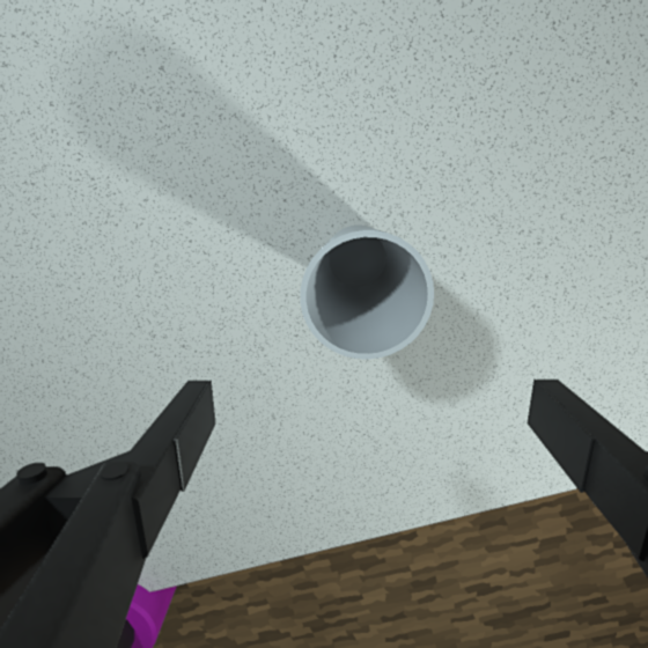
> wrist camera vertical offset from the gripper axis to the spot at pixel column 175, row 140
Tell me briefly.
7.9 cm up relative to the gripper axis.
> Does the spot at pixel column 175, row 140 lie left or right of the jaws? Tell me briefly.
My answer: left.
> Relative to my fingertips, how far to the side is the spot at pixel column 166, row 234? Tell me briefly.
For the spot at pixel column 166, row 234: 12.7 cm left.
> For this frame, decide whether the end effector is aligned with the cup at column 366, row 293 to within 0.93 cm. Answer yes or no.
No
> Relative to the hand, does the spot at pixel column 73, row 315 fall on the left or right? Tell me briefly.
My answer: left.
